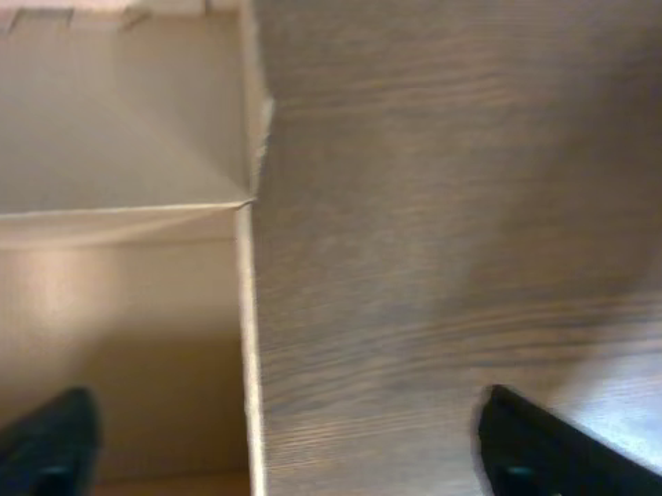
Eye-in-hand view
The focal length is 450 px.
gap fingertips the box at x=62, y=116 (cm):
15
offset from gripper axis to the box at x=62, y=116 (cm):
left 9, up 4
